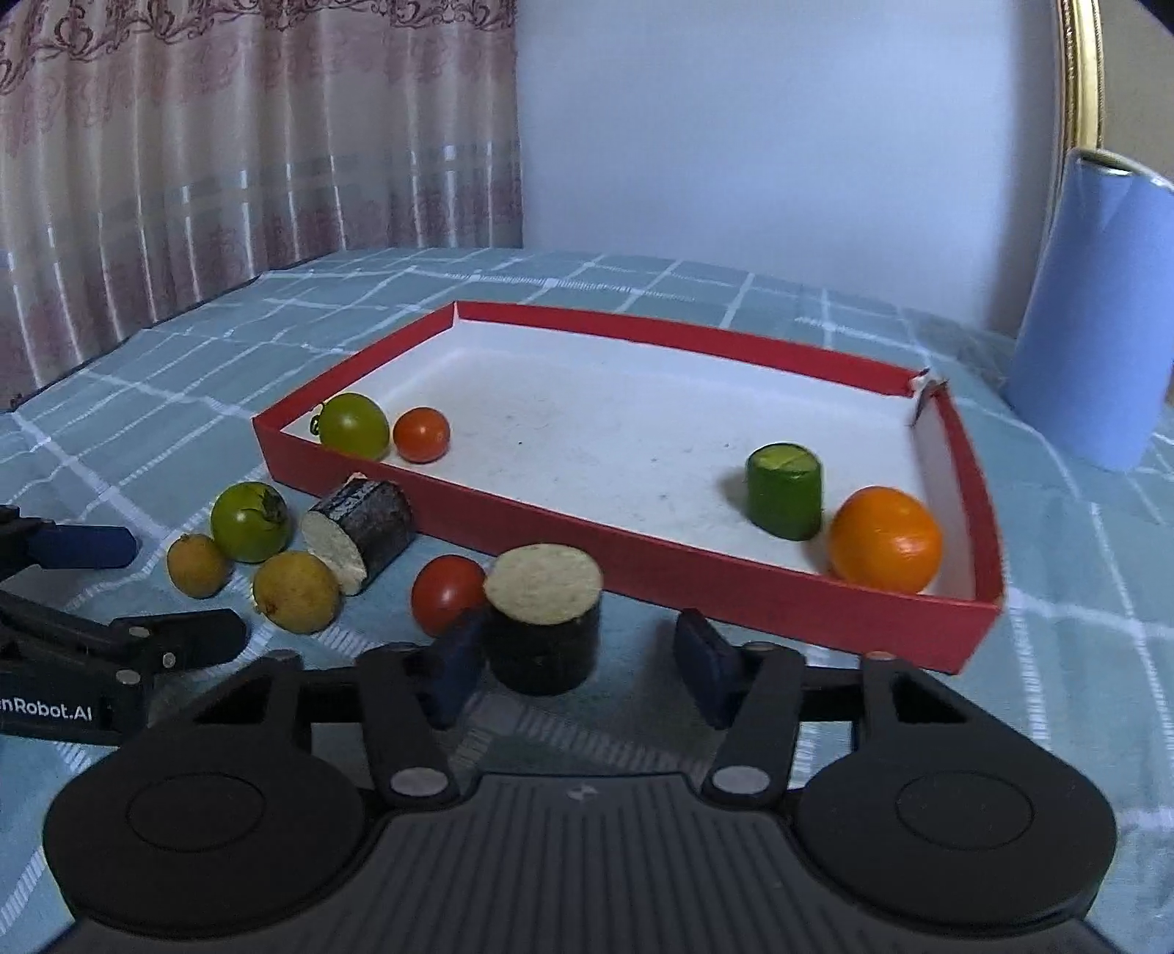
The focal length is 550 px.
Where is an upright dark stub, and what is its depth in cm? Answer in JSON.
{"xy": [545, 624], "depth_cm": 13.8}
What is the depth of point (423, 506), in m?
0.199
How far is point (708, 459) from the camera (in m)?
0.258
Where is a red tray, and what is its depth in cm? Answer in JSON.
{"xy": [734, 595], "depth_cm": 16.6}
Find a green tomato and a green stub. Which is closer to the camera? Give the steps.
Green tomato: at (354, 425), depth ≈ 23.2 cm
Green stub: at (784, 491), depth ≈ 20.1 cm
Depths: 20.1 < 23.2
Closer: green stub
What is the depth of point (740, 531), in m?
0.216
